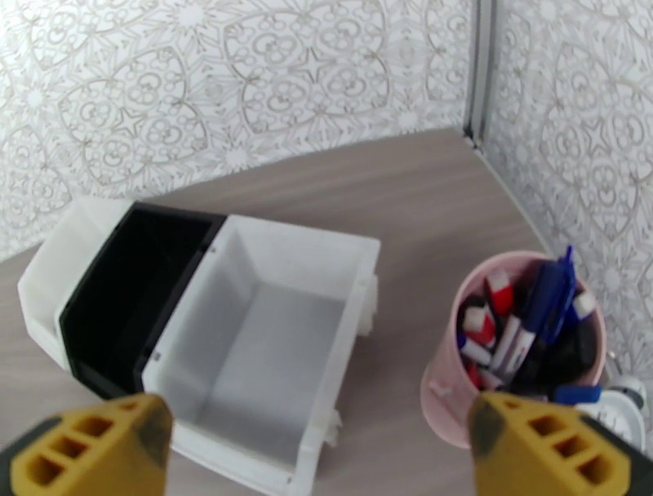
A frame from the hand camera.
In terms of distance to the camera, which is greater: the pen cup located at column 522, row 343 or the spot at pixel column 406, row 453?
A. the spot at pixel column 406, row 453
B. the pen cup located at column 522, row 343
A

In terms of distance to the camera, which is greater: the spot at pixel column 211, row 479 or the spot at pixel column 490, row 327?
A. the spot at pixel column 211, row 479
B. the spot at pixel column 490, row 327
A

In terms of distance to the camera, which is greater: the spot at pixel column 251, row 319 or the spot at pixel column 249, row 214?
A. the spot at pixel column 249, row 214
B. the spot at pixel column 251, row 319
A

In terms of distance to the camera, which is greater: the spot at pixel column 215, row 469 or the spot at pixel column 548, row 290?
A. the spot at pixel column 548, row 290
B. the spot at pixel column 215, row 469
B

